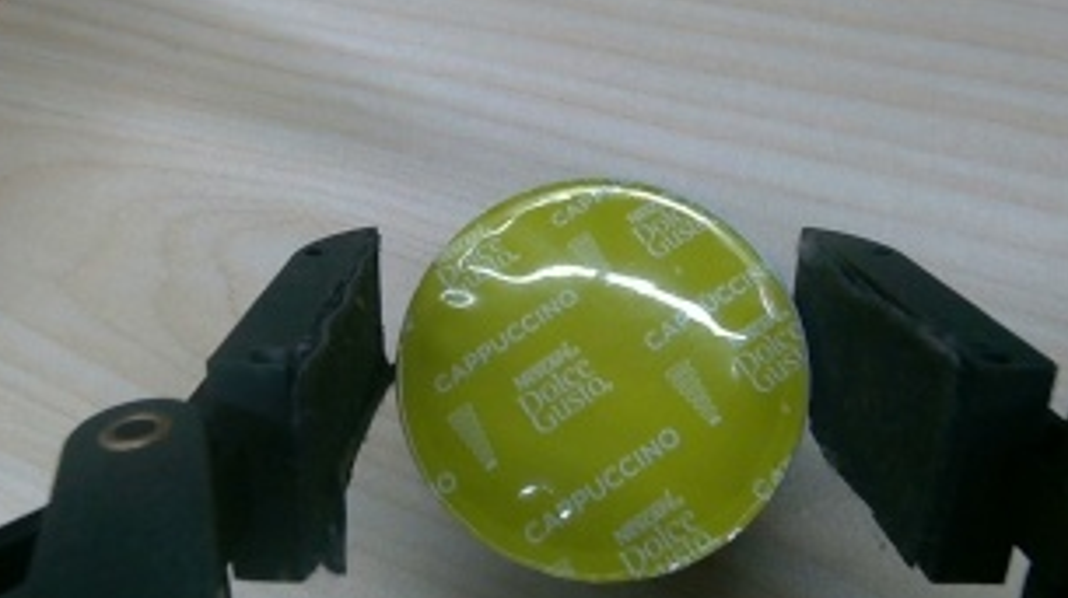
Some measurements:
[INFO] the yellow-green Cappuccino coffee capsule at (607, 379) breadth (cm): 4.4
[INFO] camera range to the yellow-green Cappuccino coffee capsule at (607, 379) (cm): 8.1
